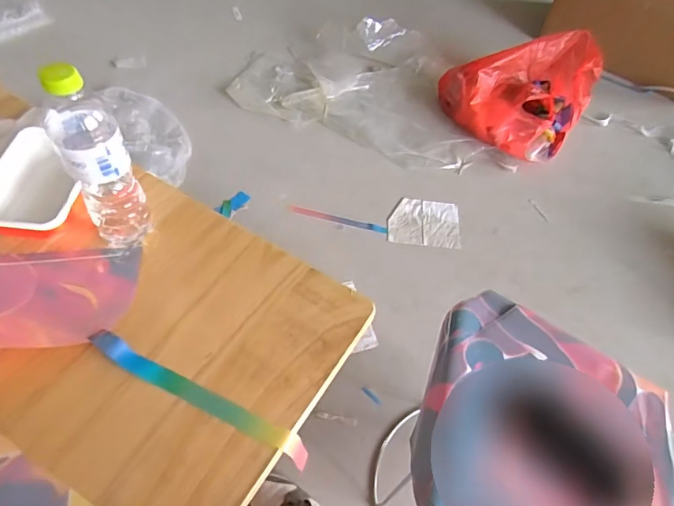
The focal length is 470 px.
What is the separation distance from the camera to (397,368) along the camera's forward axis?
103.7 centimetres

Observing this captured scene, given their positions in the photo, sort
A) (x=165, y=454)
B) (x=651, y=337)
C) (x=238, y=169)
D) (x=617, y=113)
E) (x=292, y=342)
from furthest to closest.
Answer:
(x=617, y=113)
(x=238, y=169)
(x=651, y=337)
(x=292, y=342)
(x=165, y=454)

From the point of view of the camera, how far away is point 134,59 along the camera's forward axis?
1.581 metres

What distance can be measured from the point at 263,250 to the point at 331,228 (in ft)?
2.139

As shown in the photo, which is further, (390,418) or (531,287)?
(531,287)

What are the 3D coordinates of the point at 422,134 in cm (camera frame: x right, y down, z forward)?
(26.9, -37.3, 147.4)

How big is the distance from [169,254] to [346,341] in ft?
0.779

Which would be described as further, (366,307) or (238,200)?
(238,200)

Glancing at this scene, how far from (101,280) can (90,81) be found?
1.171 metres

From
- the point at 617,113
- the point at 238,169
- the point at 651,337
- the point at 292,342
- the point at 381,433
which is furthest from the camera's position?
the point at 617,113

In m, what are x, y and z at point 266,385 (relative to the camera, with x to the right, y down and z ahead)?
(-0.073, 0.138, 0.492)

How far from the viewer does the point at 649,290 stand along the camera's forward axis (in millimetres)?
1105

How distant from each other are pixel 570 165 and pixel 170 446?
1.377m

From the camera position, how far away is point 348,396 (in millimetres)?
1008

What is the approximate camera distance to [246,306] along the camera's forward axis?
0.541 metres

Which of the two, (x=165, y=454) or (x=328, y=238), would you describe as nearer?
(x=165, y=454)

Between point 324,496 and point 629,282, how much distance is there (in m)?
0.864

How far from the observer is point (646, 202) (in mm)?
1370

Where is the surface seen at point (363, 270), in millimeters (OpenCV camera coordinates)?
(66, 44, 1174)

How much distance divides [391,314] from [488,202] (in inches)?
18.15

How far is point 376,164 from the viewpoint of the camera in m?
1.364

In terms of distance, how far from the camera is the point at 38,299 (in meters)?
0.520

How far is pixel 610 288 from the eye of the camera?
1138mm
